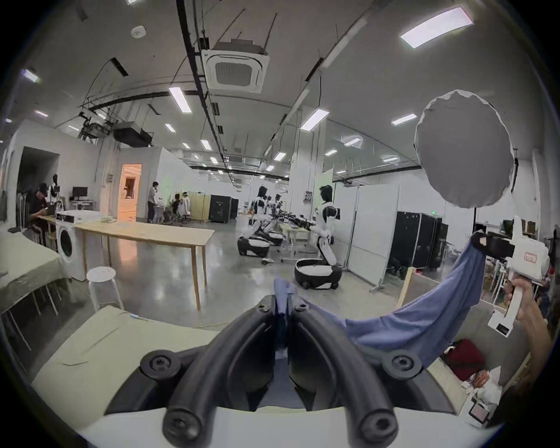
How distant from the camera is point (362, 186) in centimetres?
296.3

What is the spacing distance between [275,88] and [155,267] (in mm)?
5811

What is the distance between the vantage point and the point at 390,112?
4.010m

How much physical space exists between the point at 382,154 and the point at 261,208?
7.284 m

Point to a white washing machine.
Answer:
[69,247]

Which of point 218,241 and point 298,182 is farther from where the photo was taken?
point 298,182

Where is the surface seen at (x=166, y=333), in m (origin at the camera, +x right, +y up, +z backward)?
(-0.561, -0.538, -0.572)

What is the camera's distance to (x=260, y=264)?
3.208 m

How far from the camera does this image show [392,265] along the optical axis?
325.5 centimetres

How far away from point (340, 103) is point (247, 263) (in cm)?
579.4

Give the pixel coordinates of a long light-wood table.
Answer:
(145, 232)

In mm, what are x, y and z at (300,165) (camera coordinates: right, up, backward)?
(730, 2122, -5666)

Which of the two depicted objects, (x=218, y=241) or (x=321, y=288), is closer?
(x=321, y=288)

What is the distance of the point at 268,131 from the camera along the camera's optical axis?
7.104 metres

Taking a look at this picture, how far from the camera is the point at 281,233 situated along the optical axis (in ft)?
17.366

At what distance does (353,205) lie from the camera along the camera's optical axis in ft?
10.593

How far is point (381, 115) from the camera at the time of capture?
4.430m

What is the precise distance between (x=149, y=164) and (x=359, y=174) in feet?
31.592
